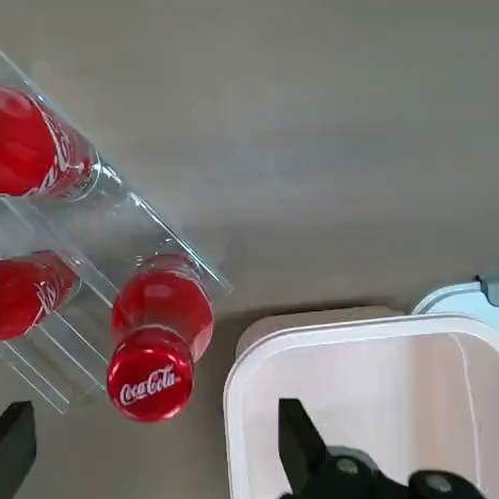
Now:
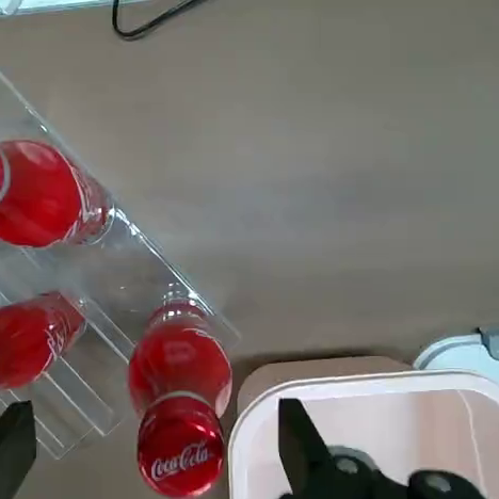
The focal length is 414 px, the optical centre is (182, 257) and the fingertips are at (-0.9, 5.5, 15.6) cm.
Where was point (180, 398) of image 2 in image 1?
[151, 330]
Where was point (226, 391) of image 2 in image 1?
[207, 332]
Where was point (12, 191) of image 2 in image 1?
out of view
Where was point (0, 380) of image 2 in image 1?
out of view
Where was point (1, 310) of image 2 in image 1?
out of view
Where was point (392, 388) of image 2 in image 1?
[386, 333]
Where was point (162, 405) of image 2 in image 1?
[133, 336]
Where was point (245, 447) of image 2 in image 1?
[240, 394]
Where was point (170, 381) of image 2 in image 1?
[145, 317]
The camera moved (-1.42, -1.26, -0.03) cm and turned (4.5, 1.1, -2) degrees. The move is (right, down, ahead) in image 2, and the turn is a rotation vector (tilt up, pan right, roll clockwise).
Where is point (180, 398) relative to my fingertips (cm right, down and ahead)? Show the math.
Same point in image 1: (151, 330)
Lens distortion: small
Without the rotation = (151, 330) rotated by (-4.5, -1.1, 2) degrees = (139, 363)
Shift in x = 139 − 180 = -41 px
Pixels from centre = 139 − 182 = -43 px
Depth = (focal length × move right − pixels from centre × move ahead) ÷ shift = (414 × (-1.42) − (-43) × (-0.03)) ÷ (-41) = (-587.88 − 1.29) ÷ (-41) = -589.17 ÷ (-41) = 14.4 cm
Right of the camera = (x − centre x) × depth ÷ focal length = (180 − 182) × 14.4 ÷ 414 = -0.1 cm
Down from the camera = (y − centre y) × depth ÷ focal length = (398 − 257) × 14.4 ÷ 414 = 4.9 cm
From the fingertips = (right, down, depth) − fingertips = (-0.1, 4.9, 14.4) − (-0.9, 5.5, 15.6) = (0.8, -0.6, -1.2) cm
Between the fingers? yes
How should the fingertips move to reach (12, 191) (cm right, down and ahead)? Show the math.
Same point in image 1: out of view, so can't triangulate
Depth by eye ≈ 16.1 cm
Right of the camera = (x − centre x) × depth ÷ focal length = (12 − 182) × 16.1 ÷ 414 = -6.6 cm
Down from the camera = (y − centre y) × depth ÷ focal length = (191 − 257) × 16.1 ÷ 414 = -2.6 cm
From the fingertips = (right, down, depth) − fingertips = (-6.6, -2.6, 16.1) − (-0.9, 5.5, 15.6) = (-5.7, -8.1, 0.5) cm
Between the fingers? no
